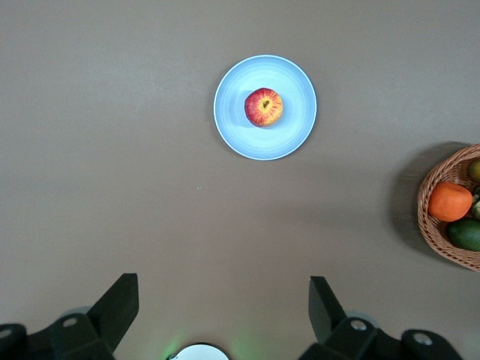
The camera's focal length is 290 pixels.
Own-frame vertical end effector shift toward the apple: Up.
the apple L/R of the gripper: Right.
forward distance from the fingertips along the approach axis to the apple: 36.6cm.
